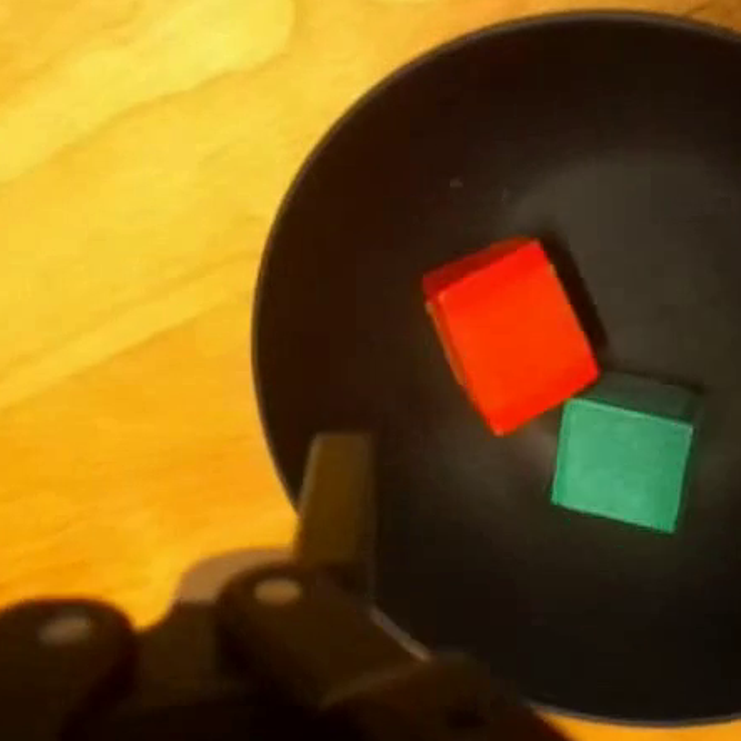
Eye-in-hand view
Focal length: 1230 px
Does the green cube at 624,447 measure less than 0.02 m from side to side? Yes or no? No.
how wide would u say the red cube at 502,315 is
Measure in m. Approximately 0.035 m.
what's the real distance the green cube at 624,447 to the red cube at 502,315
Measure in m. Approximately 0.049 m.
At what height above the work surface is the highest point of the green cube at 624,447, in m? Approximately 0.022 m.
